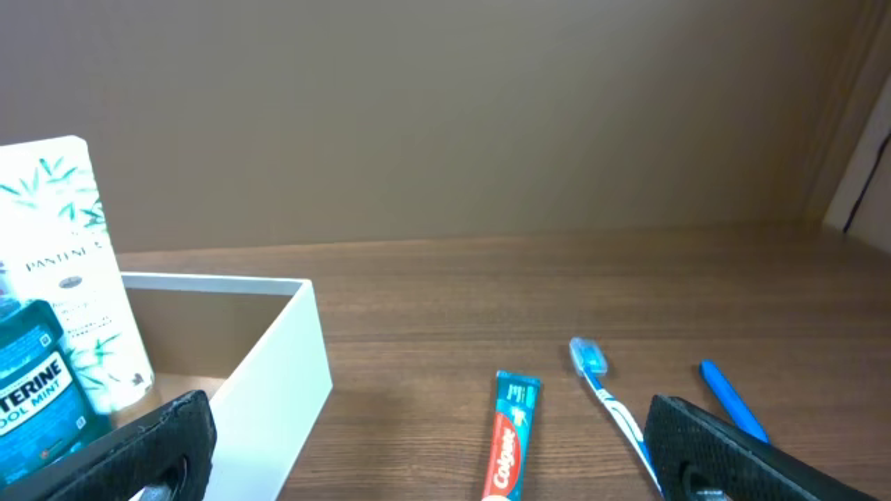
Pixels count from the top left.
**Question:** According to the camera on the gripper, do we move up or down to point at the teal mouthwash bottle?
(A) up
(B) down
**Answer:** B

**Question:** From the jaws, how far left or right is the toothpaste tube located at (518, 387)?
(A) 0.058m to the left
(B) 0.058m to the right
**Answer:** B

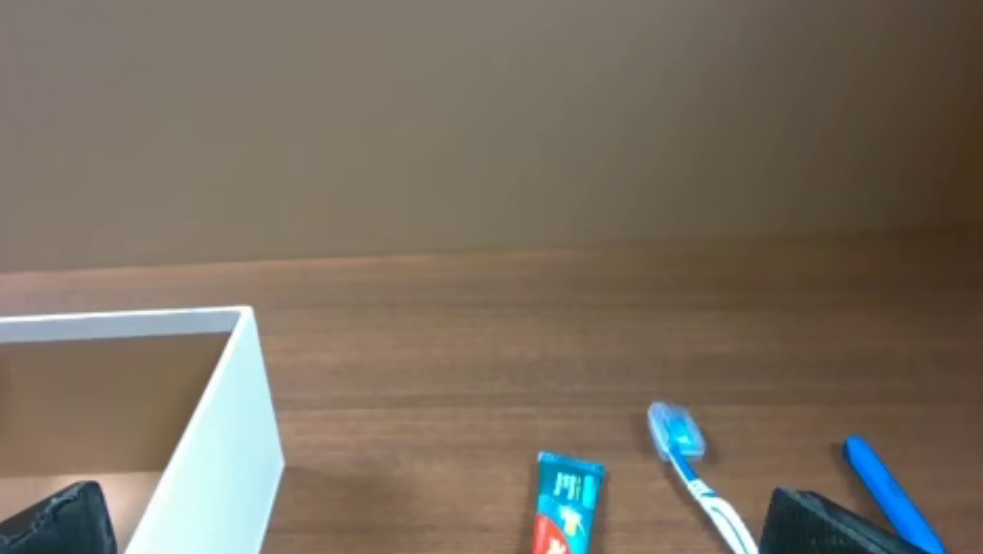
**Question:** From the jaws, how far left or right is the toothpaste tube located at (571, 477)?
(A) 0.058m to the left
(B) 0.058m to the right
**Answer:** B

